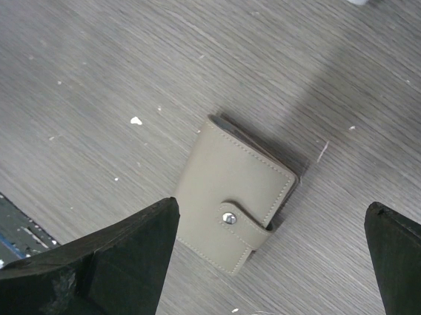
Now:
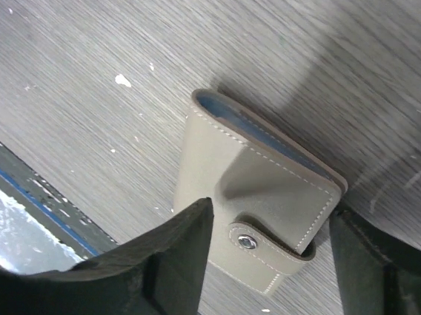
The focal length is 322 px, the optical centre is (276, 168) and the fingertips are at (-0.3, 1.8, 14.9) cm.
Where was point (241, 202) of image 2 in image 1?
[228, 186]
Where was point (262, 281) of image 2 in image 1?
[232, 258]
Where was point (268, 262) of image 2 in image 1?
[241, 236]
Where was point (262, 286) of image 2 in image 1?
[231, 265]
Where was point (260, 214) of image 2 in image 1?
[240, 195]
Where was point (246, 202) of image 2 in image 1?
[232, 186]
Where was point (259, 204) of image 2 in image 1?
[240, 188]
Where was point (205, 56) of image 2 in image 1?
[196, 98]
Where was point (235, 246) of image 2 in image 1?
[218, 224]
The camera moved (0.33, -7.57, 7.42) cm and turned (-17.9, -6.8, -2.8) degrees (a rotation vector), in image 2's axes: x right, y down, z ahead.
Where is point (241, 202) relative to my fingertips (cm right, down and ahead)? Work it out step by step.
Match in image 1: (228, 186)
Lens distortion: small
Without the rotation = (228, 186) rotated by (17.9, 6.8, 2.8) degrees = (268, 82)
Disparity in y = 82 - 202 = -120 px
Pixels from centre = 82 - 168 = -86 px
Depth = (focal length · move down - pixels from centre · move ahead) / disparity = (322 · (-7.57) - (-86) · 7.42) / (-120) = (-2437.54 - (-638.12)) / (-120) = -1799.42 / (-120) = 15.0 cm
Right of the camera = (x - centre x) · depth / focal length = (241 - 276) · 15.0 / 322 = -1.6 cm
Down from the camera = (y - centre y) · depth / focal length = (202 - 168) · 15.0 / 322 = 1.6 cm
Offset = (right, down, depth) - fingertips = (-1.6, 1.6, 15.0) - (-0.3, 1.8, 14.9) = (-1.3, -0.2, 0.1) cm
Between the fingers? yes
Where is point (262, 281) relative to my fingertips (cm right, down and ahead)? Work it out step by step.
Match in image 1: (232, 258)
Lens distortion: small
Without the rotation = (232, 258) rotated by (17.9, 6.8, 2.8) degrees = (270, 154)
Disparity in y = 154 - 281 = -127 px
Pixels from centre = 154 - 168 = -14 px
Depth = (focal length · move down - pixels from centre · move ahead) / disparity = (322 · (-7.57) - (-14) · 7.42) / (-127) = (-2437.54 - (-103.88)) / (-127) = -2333.66 / (-127) = 18.4 cm
Right of the camera = (x - centre x) · depth / focal length = (262 - 276) · 18.4 / 322 = -0.8 cm
Down from the camera = (y - centre y) · depth / focal length = (281 - 168) · 18.4 / 322 = 6.5 cm
Offset = (right, down, depth) - fingertips = (-0.8, 6.5, 18.4) - (-0.3, 1.8, 14.9) = (-0.5, 4.7, 3.5) cm
Between the fingers? no
